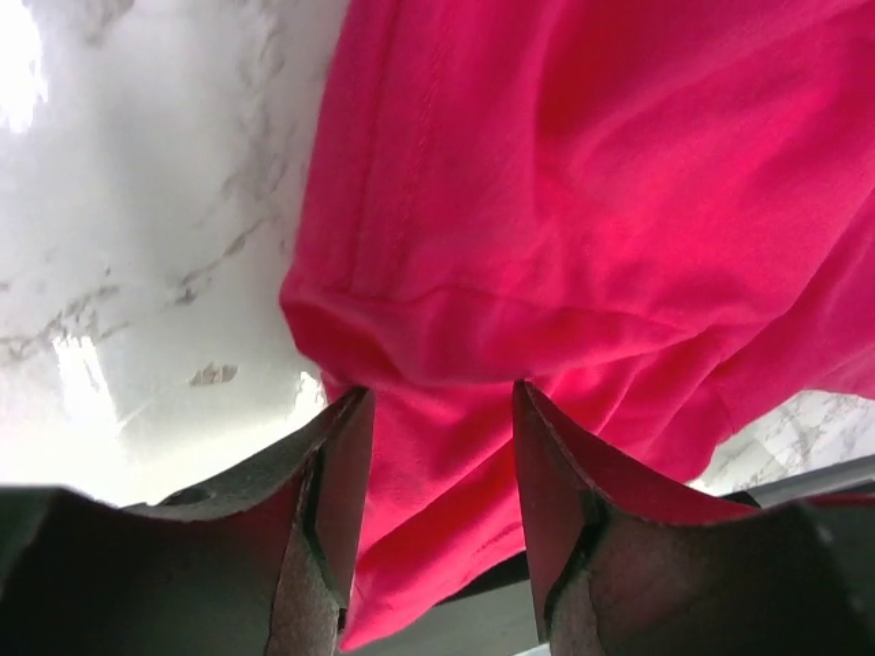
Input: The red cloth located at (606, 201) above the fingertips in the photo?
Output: Yes.
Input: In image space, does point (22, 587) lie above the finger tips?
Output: No.
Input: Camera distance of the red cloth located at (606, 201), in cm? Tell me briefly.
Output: Approximately 13.0 centimeters.
